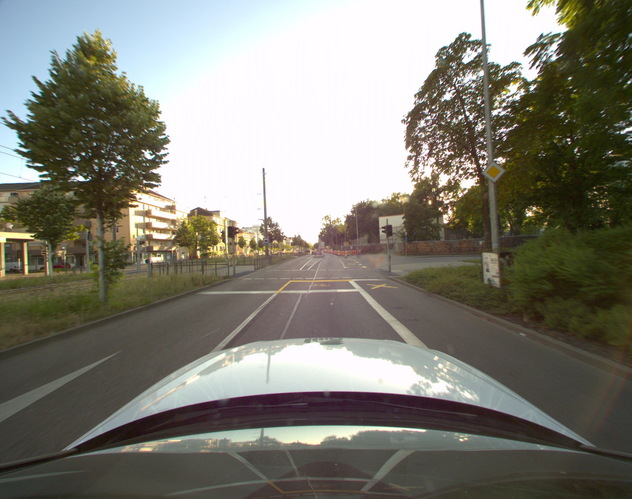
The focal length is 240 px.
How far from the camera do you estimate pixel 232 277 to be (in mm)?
13193

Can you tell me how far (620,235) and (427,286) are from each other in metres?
4.43

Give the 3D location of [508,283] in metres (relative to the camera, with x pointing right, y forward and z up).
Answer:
(3.82, 4.80, -0.70)

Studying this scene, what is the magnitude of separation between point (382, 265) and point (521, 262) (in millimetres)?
16378

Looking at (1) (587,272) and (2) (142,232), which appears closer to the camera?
(1) (587,272)

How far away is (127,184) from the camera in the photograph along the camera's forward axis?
6.68 metres

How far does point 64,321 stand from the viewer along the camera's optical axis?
479 cm

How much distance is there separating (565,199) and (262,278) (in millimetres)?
18520

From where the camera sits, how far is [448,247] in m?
35.2

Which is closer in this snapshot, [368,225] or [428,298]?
[428,298]

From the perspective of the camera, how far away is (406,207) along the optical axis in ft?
118

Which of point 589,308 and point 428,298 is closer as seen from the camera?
point 589,308

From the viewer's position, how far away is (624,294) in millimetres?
3244

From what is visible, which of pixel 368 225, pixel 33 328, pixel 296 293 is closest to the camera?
pixel 33 328

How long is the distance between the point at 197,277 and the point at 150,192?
420 centimetres

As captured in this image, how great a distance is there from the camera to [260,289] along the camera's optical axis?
931cm

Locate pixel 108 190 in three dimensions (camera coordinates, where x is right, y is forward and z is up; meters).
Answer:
(-5.78, 6.44, 1.56)

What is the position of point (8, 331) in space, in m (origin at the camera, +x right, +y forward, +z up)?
(-5.43, 4.12, -1.43)

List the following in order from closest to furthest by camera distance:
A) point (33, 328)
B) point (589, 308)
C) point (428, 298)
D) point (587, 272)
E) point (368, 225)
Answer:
point (589, 308) < point (587, 272) < point (33, 328) < point (428, 298) < point (368, 225)

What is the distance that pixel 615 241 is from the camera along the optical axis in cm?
497

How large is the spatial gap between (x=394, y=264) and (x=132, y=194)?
19.6 m

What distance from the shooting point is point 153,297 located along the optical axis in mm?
7372

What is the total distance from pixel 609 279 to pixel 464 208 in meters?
6.77
